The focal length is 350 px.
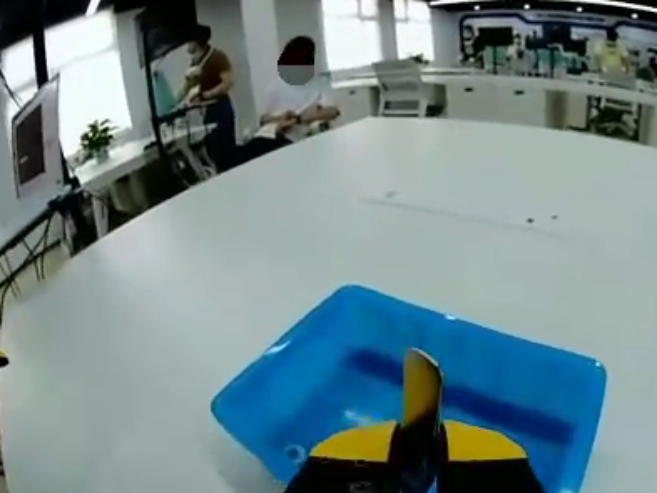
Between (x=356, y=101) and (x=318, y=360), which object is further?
(x=356, y=101)

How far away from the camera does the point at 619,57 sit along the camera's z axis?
2.81 meters

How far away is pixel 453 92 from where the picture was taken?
2.31 meters

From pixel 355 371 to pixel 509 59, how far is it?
521.4 cm

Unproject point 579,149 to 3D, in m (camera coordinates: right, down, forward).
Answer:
(0.499, -0.206, 0.568)

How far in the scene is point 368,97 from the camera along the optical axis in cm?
283.8

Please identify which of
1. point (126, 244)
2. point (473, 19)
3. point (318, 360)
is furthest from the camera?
point (473, 19)

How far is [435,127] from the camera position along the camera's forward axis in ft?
2.75

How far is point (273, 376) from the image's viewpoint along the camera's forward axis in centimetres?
19.1

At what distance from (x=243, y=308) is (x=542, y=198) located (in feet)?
1.28

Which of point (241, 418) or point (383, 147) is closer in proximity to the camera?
point (241, 418)

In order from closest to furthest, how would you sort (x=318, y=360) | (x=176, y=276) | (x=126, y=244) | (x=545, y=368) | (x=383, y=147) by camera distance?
(x=545, y=368) < (x=318, y=360) < (x=176, y=276) < (x=126, y=244) < (x=383, y=147)

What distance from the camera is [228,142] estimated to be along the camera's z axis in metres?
2.46

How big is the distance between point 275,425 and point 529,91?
245.8 centimetres

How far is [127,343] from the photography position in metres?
0.31

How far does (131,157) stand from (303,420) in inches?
80.98

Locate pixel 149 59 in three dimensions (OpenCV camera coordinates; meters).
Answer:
(-0.994, -0.938, 1.488)

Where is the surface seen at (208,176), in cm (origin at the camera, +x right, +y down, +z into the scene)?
(-82.9, -46.0, 226.6)

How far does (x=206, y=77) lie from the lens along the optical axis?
2.16m

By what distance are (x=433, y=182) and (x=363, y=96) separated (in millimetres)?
2638

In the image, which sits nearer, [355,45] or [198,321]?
[198,321]

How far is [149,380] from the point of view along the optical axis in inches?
10.26

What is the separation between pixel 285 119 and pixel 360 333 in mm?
2006
